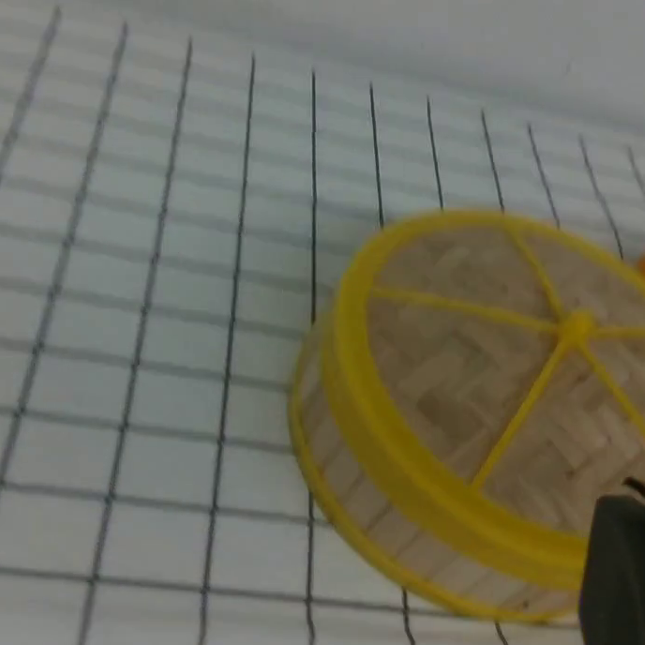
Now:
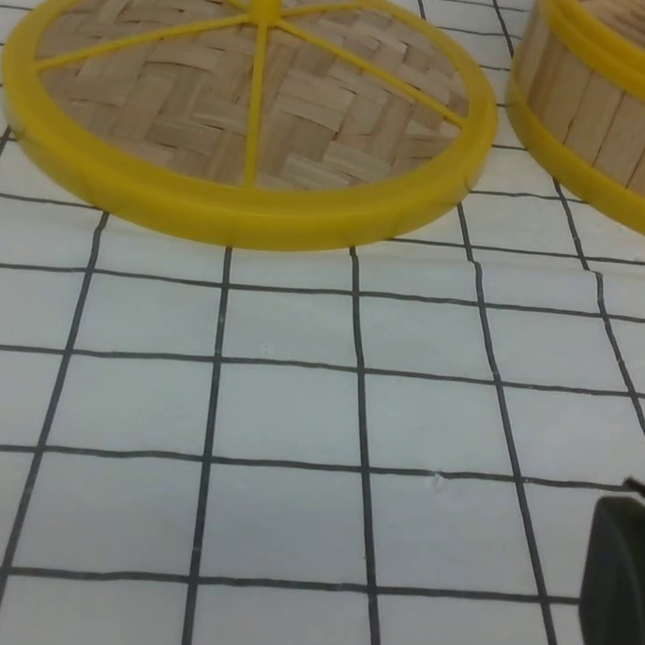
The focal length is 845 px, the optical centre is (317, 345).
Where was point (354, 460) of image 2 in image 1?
out of view
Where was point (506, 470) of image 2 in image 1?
out of view
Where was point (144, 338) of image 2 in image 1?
out of view
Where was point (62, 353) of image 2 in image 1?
out of view
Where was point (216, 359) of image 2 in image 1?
out of view
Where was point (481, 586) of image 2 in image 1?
out of view
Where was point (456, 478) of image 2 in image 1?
out of view
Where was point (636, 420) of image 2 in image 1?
out of view
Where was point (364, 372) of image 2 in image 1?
out of view
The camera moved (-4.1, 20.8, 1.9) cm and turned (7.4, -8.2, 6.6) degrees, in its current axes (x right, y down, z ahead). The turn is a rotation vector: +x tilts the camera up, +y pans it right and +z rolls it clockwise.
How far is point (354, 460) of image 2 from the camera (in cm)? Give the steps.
In image 1: out of view, so can't triangulate
Depth by eye ≈ 26.1 cm
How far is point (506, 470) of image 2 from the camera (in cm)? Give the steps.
In image 1: out of view, so can't triangulate
Depth by eye ≈ 26.7 cm
